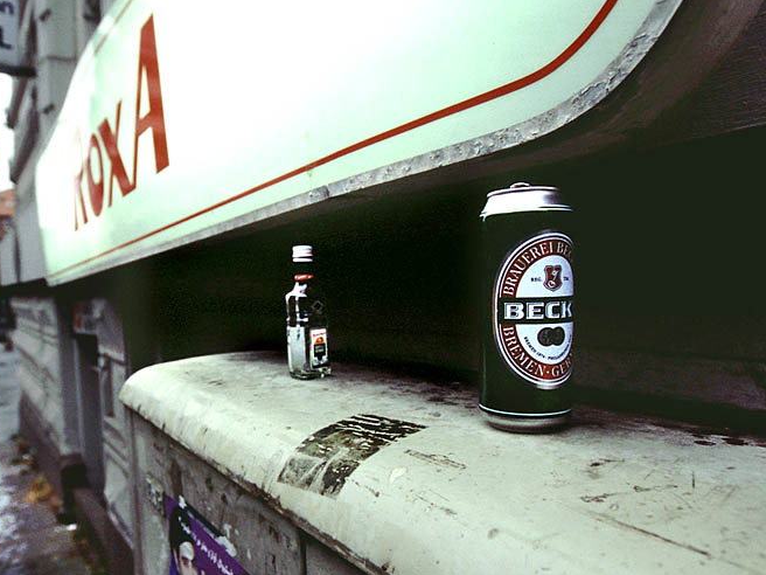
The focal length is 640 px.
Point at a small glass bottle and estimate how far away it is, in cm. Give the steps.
Pixel: (306, 320)
Endpoints: (301, 244), (310, 378)
Apparent size = √((310 - 301)² + (378 - 244)²) = 134 px
Real size ≈ 12.9 cm
Distance = focal length · real size / apparent size = 640 · 12.9 / 134 = 61.6 cm
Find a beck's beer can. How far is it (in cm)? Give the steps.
Pixel: (526, 310)
Endpoints: (526, 184), (526, 429)
Apparent size = 429 - 184 = 245 px
Real size ≈ 16.5 cm
Distance = focal length · real size / apparent size = 640 · 16.5 / 245 = 43.1 cm
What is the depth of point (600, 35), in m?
0.357
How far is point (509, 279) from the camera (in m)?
0.431
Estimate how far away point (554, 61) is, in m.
0.372
